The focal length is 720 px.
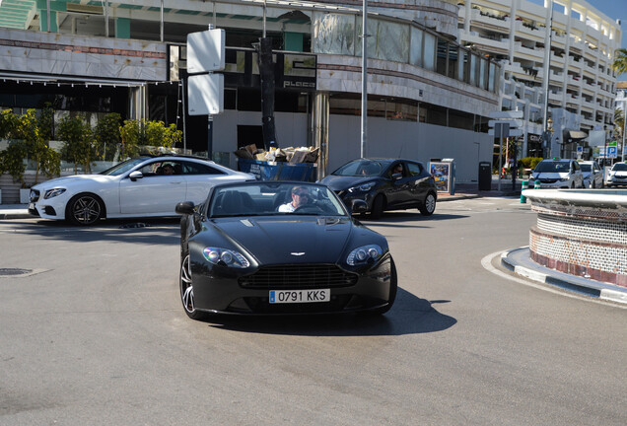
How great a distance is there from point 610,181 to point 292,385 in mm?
43678

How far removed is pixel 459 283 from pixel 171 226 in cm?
831

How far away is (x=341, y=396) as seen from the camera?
4562mm

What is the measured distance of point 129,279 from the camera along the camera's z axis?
8.94m

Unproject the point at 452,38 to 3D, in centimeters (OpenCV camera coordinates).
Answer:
(846, -1055, 4369)

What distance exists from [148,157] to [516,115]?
2361 centimetres

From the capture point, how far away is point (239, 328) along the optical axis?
6.42 meters

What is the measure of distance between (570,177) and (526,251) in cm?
2362

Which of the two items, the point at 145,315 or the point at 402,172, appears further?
the point at 402,172

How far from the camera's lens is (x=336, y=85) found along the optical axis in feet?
109

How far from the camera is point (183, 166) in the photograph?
16609mm

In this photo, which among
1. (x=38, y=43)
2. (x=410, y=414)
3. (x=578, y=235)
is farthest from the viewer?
(x=38, y=43)

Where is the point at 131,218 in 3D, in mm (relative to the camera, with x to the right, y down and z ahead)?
(-4257, 127, 16859)

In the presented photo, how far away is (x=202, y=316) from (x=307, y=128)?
28.2m

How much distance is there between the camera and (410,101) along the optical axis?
1495 inches

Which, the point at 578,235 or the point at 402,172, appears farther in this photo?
the point at 402,172

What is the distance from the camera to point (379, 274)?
646 cm

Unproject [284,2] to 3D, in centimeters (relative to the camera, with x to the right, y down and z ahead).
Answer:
(-133, -962, 3291)

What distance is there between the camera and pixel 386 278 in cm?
657

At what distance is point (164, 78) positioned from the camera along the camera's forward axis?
99.1 ft

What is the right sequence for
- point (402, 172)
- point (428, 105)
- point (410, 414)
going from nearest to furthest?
1. point (410, 414)
2. point (402, 172)
3. point (428, 105)

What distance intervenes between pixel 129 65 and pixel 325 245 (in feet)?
83.1

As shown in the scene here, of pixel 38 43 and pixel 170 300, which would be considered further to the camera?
pixel 38 43
